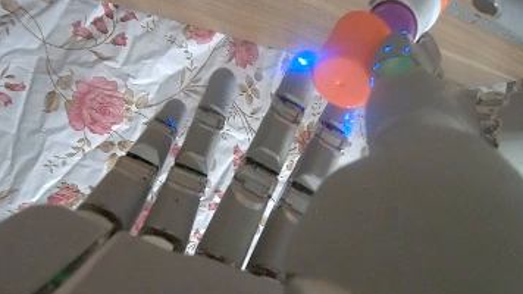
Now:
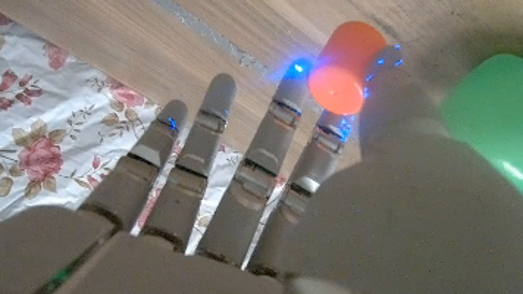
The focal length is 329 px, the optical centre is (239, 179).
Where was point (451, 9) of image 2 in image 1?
out of view
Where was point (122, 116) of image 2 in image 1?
[0, 10]
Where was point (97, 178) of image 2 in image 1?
[3, 90]
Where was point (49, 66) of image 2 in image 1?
out of view
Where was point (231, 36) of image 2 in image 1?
out of view
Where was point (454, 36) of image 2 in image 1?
out of view
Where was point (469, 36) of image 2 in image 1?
out of view
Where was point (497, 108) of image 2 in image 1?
out of view
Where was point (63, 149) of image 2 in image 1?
out of view
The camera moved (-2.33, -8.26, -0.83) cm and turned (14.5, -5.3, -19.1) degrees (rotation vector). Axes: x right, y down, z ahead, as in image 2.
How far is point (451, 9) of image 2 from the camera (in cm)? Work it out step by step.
Same point in image 1: out of view, so can't triangulate
Depth ≈ 18.2 cm
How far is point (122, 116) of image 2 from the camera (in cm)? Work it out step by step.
Same point in image 1: (0, 10)
Lens distortion: small, but non-square pixels can throw off triangulation
Depth ≈ 51.4 cm
